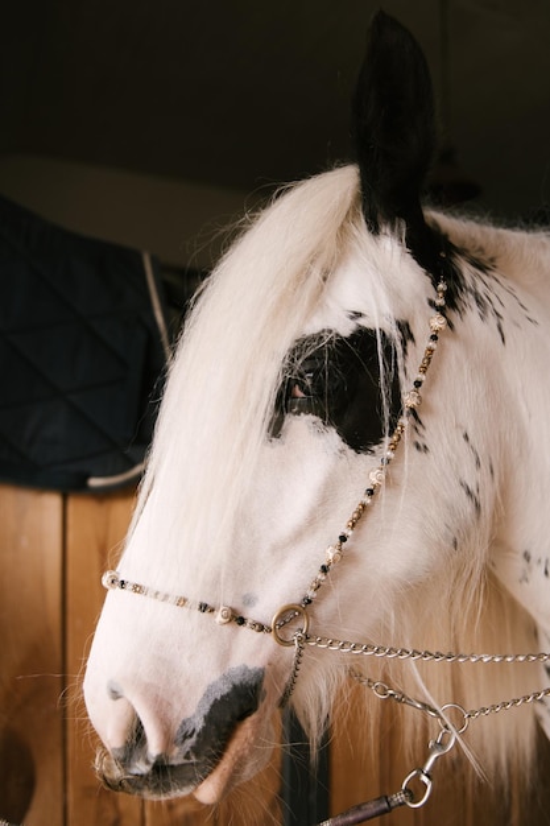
Could you estimate how far the metal clip located at [427, 767] is from the camera, in millimeters?
Around 752 mm.
Estimate how far from the lens the spot at [435, 432] is. Use millimeters.
The depth is 746 mm.
I want to know how far the spot at [435, 432] is from the metal clip located at [427, 767]. Use millimeters.
It comes to 316 mm.
what depth is the spot at [223, 561] at
Use millimeters.
Looks like 697 mm.
I need to know: is the spot at [396, 75] over 1200 mm from the camera? Answer yes or no.
no
Distance of the spot at [340, 498] from the lens, in millimeters?
Depth: 722 mm.
I want to know how far the spot at [396, 75] is from the spot at [340, 498]. Use millimeters.
About 381 mm, straight-line.
